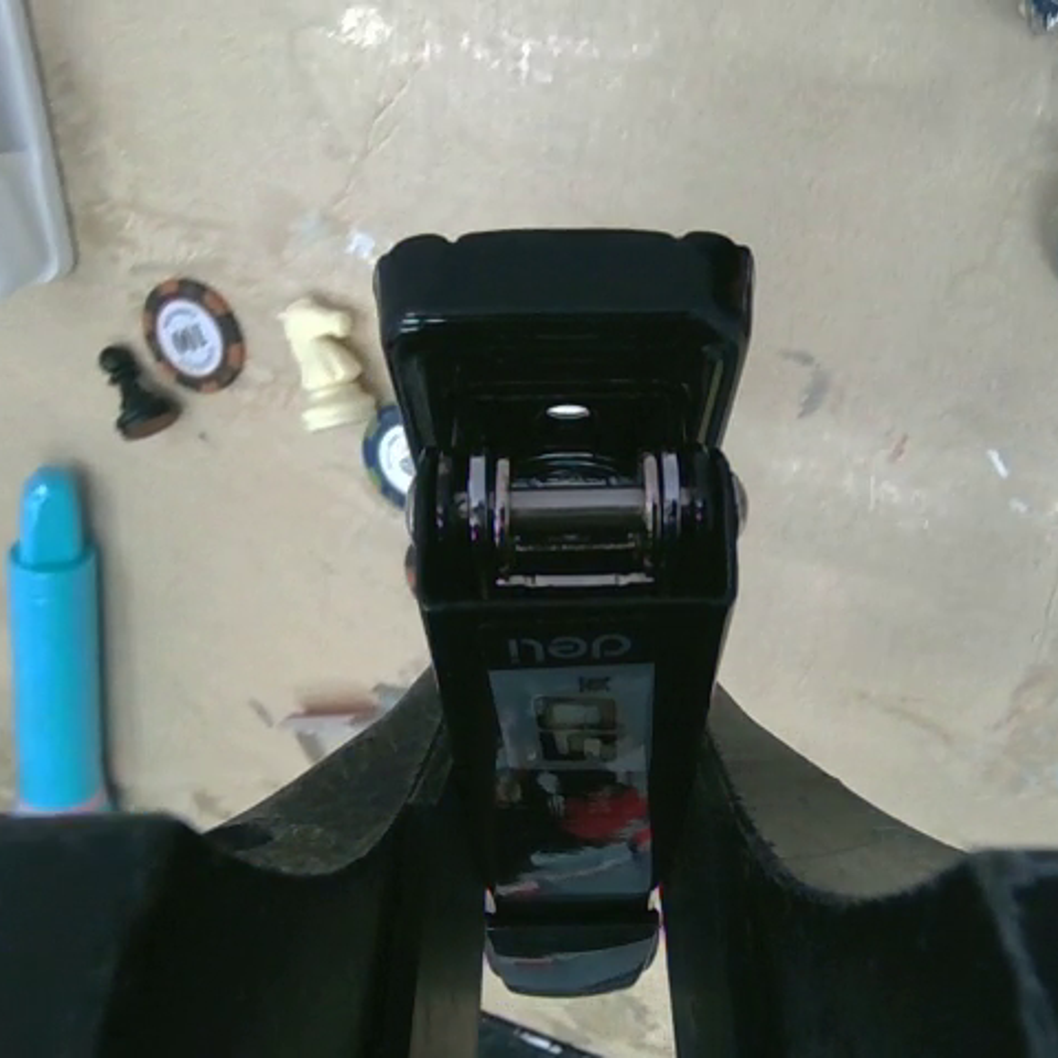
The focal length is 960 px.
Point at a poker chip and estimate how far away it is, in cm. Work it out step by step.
Location: (192, 331)
Edges: (166, 280), (220, 387)
Size in pixels = √((220 - 166)² + (387 - 280)²) = 120 px
Physical size ≈ 3.9 cm
Depth = focal length × physical size / size in pixels = 960 × 3.9 / 120 = 31.2 cm
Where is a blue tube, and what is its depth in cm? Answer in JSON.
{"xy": [49, 556], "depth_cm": 37.3}
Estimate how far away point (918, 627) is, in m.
0.291
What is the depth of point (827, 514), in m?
0.285
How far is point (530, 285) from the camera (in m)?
0.075
